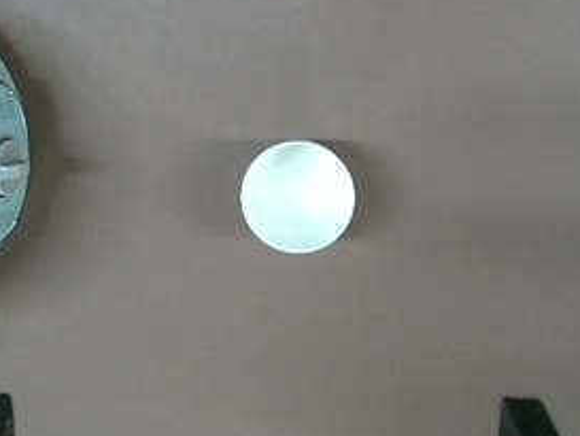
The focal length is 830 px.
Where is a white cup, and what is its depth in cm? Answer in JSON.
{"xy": [298, 186], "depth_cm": 56.4}
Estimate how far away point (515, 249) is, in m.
0.64
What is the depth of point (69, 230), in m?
0.65
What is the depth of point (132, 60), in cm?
63.5
